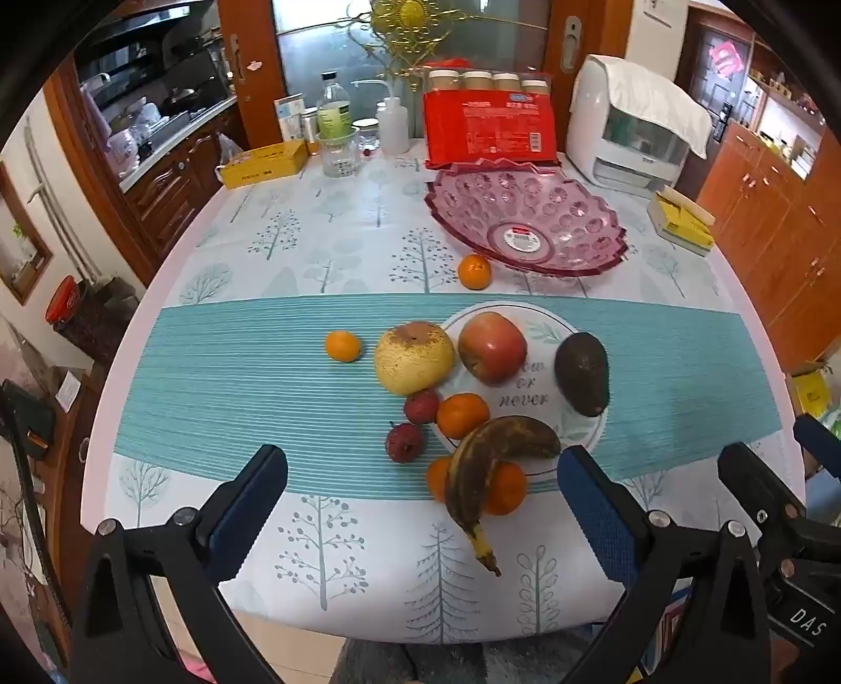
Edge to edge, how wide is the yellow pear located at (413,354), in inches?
2.7 in

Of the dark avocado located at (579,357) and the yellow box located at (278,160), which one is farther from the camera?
The yellow box

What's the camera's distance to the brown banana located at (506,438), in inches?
9.4 in

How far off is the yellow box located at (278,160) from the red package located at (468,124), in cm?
38.1 cm

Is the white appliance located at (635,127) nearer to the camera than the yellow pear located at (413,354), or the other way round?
The yellow pear

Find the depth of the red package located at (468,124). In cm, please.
47.1 cm

